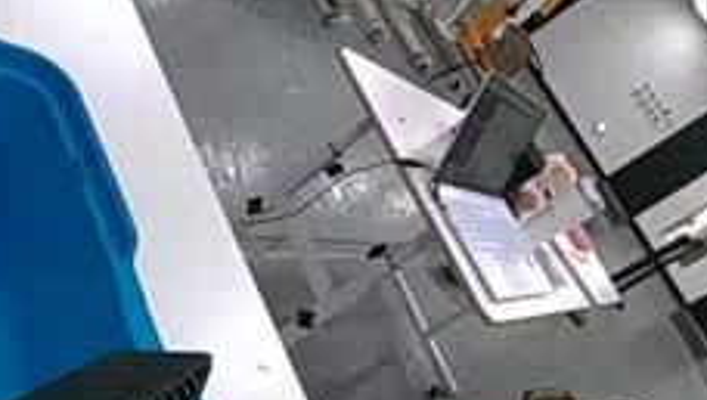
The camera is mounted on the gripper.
What depth does the camera see the spot at (534, 249) at? Round it.
Answer: 1.6 metres
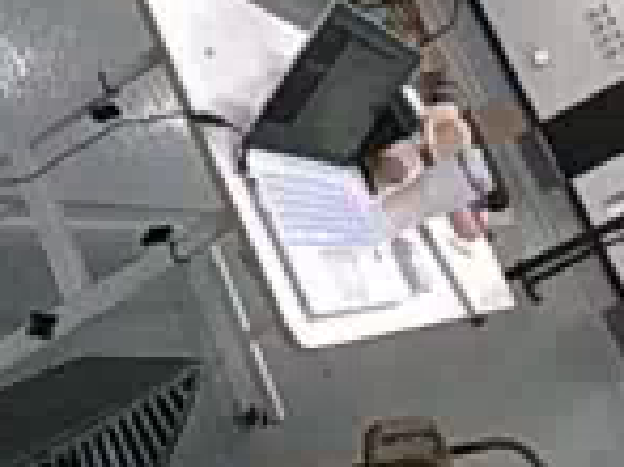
What depth does the camera see the spot at (575, 418) at? Round it.
Answer: 5.7 metres
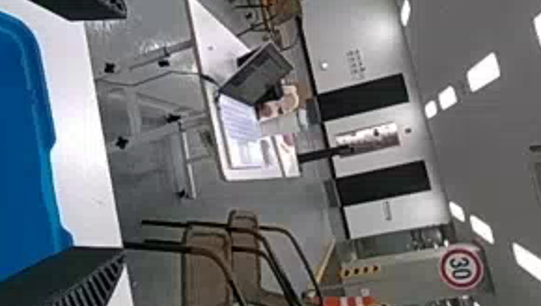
What depth does the camera see the spot at (422, 288) at? Round it.
Answer: 7.7 metres
